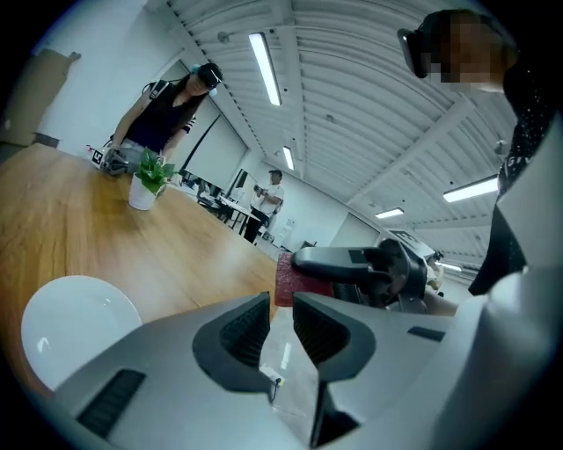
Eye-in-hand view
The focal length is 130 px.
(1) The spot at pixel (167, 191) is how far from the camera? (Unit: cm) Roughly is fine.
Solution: 68
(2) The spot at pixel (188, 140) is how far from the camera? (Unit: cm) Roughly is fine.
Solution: 244
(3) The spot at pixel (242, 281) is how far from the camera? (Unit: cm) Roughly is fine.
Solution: 37
